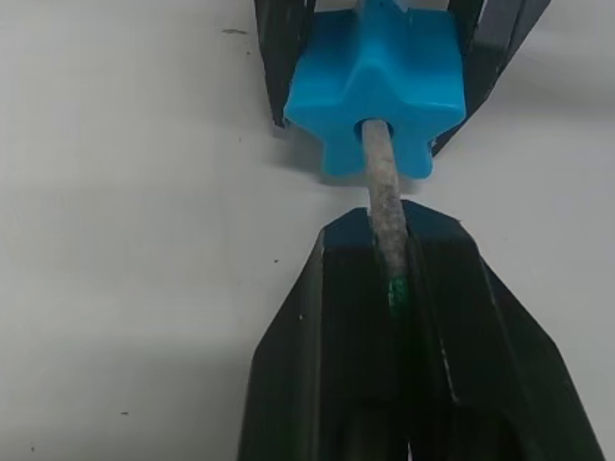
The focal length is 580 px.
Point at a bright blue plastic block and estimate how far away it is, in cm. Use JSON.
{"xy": [382, 60], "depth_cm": 10.1}
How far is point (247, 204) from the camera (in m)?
0.12
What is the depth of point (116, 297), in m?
0.11
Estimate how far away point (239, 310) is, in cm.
11.2
